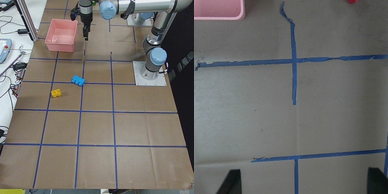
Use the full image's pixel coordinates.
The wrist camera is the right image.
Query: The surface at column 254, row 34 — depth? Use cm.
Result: 44.1 cm
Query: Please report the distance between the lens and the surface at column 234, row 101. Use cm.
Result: 47.2 cm
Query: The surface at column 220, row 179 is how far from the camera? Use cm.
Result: 51.7 cm
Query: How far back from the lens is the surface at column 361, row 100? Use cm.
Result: 49.9 cm
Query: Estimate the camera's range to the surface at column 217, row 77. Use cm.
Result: 45.5 cm
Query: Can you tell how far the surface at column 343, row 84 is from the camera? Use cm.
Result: 48.6 cm
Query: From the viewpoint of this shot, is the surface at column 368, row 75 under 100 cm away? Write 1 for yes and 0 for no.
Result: 1
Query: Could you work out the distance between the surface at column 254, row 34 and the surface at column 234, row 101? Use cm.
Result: 15.6 cm
